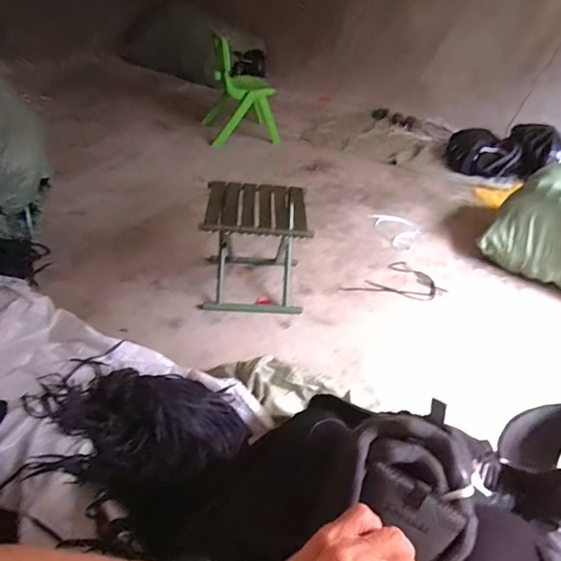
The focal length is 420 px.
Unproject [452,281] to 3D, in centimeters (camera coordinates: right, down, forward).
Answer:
(63.9, 0.2, 156.0)

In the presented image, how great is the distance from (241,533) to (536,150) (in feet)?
8.03

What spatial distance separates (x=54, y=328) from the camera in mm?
1183

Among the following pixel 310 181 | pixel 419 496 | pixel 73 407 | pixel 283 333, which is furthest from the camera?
pixel 310 181

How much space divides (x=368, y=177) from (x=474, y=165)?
27.73 inches

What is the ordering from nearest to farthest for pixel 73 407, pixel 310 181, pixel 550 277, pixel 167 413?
pixel 167 413, pixel 73 407, pixel 550 277, pixel 310 181

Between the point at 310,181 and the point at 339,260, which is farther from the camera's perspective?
the point at 310,181

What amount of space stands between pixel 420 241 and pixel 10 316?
1.46 meters

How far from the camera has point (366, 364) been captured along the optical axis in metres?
1.18

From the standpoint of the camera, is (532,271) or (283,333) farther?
(532,271)

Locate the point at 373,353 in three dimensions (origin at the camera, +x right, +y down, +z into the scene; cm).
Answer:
(26.8, 20.9, 121.0)

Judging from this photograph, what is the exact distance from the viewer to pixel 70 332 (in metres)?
1.17

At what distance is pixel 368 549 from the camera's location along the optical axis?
0.28 meters

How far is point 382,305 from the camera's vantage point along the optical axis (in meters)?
1.40

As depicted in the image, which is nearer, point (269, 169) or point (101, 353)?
point (101, 353)

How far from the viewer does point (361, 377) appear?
110.2 cm

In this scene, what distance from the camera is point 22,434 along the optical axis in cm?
93.4

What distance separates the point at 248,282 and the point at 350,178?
3.146ft

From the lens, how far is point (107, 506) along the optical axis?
763 millimetres

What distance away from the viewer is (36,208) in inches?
68.97

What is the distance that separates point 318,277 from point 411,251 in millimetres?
440

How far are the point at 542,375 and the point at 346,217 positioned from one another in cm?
95.8

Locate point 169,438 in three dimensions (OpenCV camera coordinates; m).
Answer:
(-0.229, 0.326, 0.870)
